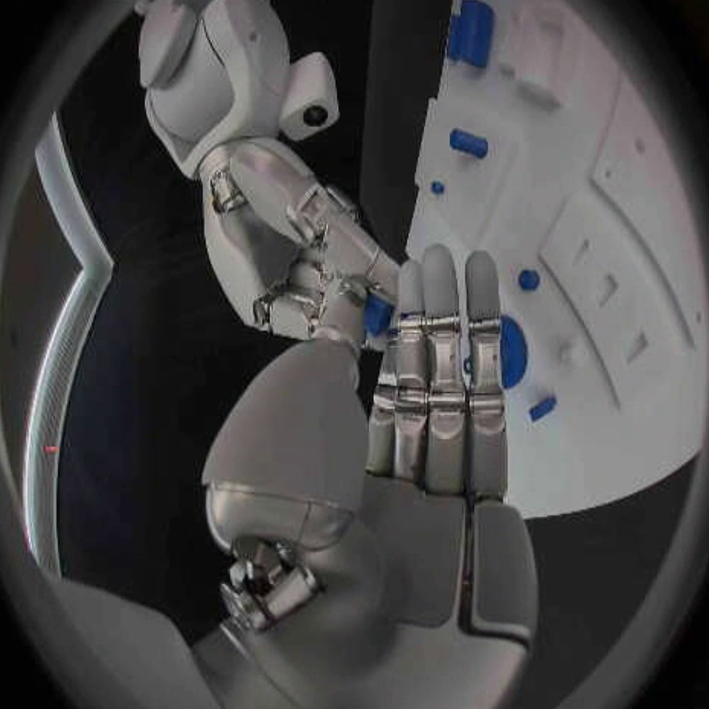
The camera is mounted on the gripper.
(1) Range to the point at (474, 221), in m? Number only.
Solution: 0.175
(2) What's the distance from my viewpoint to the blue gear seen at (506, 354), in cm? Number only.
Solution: 15.7
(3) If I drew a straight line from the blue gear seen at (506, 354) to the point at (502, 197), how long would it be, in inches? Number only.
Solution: 4.4
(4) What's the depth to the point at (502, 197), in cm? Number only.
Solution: 13.6
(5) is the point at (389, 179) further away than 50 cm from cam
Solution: No
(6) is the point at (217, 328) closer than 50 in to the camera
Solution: Yes
